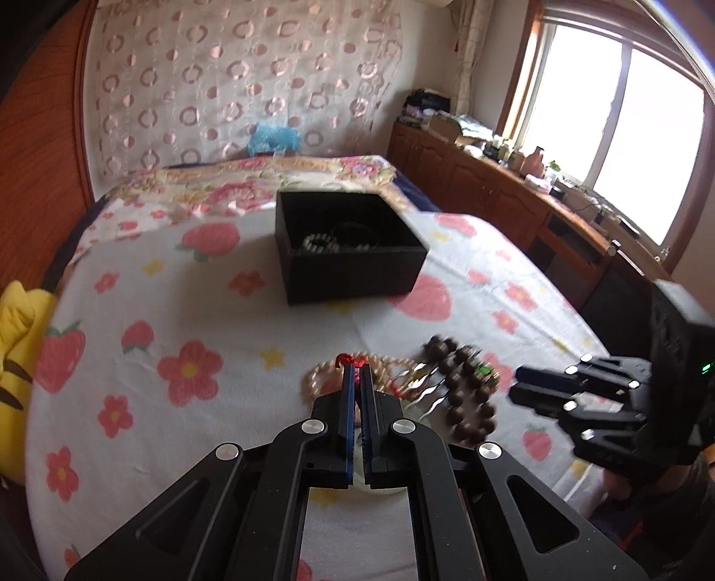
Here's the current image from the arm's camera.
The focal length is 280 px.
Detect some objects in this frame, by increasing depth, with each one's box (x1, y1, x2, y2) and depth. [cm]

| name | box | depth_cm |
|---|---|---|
| pearl necklace | [304, 351, 418, 401] | 20.7 |
| black box | [275, 191, 428, 304] | 24.1 |
| beaded bracelet | [302, 233, 339, 253] | 29.8 |
| beaded bracelet | [330, 221, 380, 251] | 32.3 |
| wooden cabinet | [525, 215, 612, 309] | 97.0 |
| wooden cabinet | [484, 183, 548, 251] | 119.4 |
| pink bottle | [519, 147, 545, 178] | 121.5 |
| wooden cabinet | [435, 152, 489, 219] | 148.6 |
| blue plastic bag | [247, 122, 300, 157] | 161.9 |
| wooden cabinet | [406, 139, 450, 200] | 170.9 |
| wooden cabinet | [387, 127, 415, 175] | 192.2 |

